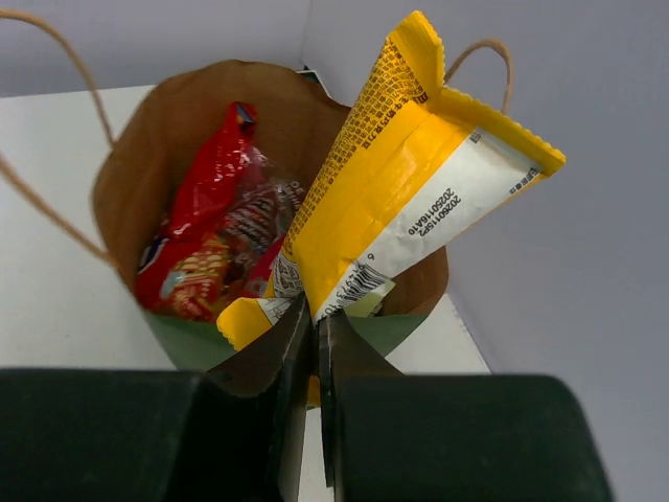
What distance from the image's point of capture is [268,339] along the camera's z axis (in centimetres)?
9.8

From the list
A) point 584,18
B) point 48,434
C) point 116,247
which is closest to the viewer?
point 48,434

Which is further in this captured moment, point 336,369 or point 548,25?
point 548,25

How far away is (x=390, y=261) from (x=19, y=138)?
0.58 meters

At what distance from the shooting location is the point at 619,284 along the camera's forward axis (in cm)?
35.7

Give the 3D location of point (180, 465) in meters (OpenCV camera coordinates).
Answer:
(-0.011, 0.015, 0.030)

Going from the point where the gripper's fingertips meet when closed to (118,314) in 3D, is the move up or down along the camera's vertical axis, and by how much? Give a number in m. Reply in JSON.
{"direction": "down", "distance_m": 0.045}

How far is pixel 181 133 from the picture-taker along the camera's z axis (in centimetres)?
28.6

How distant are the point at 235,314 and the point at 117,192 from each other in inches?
5.34

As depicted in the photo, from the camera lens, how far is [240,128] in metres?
0.31

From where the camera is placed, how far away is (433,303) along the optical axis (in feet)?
0.79

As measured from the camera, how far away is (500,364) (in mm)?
517

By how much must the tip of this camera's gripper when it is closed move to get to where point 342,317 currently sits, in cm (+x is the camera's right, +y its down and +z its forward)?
(0.8, 0.1, -3.3)

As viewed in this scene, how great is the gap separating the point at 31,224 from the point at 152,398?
1.772ft

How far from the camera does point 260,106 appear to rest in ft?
1.02

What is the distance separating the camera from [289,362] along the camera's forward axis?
8.4 centimetres

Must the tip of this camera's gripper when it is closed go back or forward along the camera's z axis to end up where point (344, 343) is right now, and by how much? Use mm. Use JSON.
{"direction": "back", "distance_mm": 54}

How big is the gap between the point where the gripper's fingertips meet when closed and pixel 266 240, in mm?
166

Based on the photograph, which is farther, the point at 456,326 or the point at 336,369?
the point at 456,326

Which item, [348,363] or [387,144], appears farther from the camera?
[387,144]

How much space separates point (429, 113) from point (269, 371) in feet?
0.26

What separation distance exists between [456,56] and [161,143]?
0.33 m

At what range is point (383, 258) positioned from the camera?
4.52 inches

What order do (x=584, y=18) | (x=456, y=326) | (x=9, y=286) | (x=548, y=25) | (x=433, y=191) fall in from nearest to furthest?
(x=433, y=191)
(x=584, y=18)
(x=548, y=25)
(x=9, y=286)
(x=456, y=326)

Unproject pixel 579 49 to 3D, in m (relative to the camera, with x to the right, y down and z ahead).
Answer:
(0.202, -0.172, 0.334)

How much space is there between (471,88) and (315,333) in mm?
418

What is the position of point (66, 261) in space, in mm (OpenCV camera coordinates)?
(-297, 5, 449)
